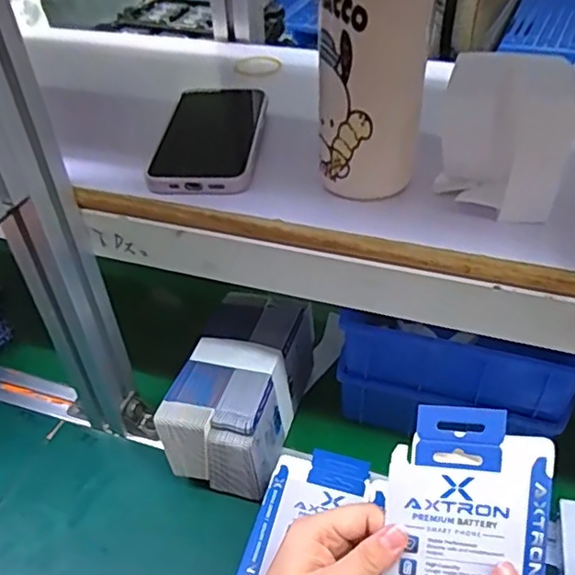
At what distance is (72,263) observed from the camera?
47.2cm

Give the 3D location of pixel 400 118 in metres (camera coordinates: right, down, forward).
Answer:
(0.069, -0.097, 0.409)

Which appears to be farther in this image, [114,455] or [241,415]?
[114,455]

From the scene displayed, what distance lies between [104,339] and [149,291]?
44.6 cm

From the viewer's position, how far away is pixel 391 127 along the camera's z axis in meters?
0.407

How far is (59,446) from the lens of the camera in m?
0.556

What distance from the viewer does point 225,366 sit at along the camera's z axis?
504 millimetres

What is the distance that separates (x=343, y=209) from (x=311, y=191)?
29mm

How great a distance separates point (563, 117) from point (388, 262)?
12.1cm

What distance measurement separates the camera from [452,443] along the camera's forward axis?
1.097 feet

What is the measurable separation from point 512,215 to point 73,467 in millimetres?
423

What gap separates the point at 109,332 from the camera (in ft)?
1.723

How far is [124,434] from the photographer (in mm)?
563

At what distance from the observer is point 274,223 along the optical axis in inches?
16.44

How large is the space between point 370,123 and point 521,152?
90mm

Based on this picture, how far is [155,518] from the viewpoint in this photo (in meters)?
0.491

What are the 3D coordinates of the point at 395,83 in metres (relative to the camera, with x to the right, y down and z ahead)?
(0.062, -0.111, 0.393)

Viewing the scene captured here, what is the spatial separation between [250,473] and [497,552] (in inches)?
8.77

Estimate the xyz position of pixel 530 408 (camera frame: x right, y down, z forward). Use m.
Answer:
(0.197, 0.101, 0.480)
